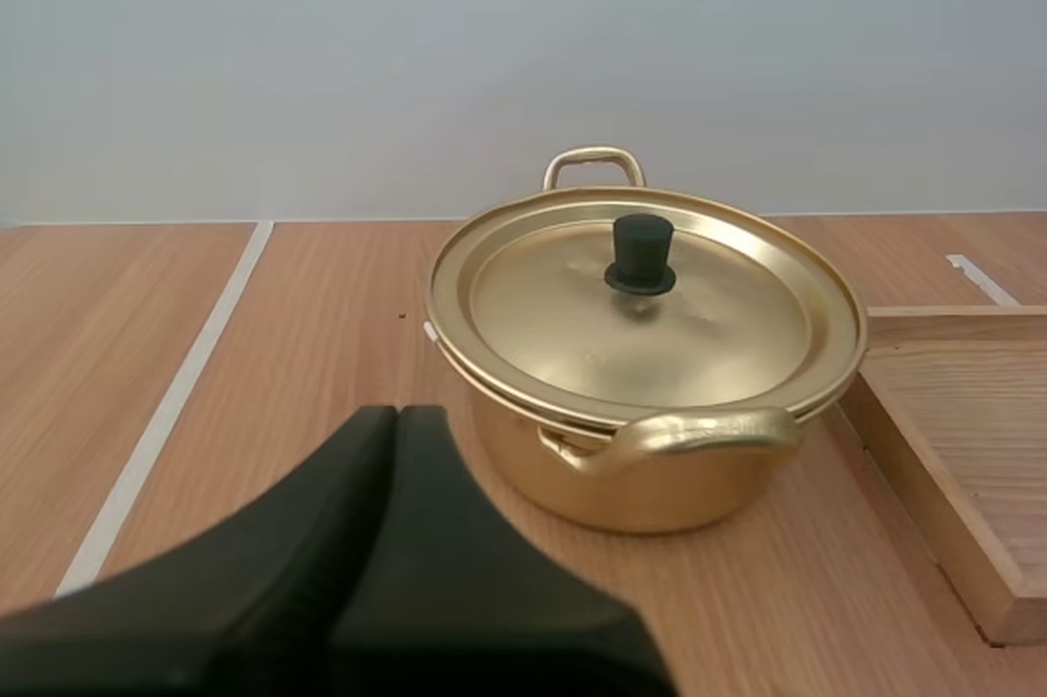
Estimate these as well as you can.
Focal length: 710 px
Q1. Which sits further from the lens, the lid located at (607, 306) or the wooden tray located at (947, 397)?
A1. The wooden tray is further away.

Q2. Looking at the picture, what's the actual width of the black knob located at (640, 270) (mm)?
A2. Close to 20 mm.

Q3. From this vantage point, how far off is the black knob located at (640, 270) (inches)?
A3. 10.7 in from the camera.

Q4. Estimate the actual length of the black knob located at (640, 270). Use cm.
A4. Around 3.1 cm long.

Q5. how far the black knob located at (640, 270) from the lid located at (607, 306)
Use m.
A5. About 0.019 m.

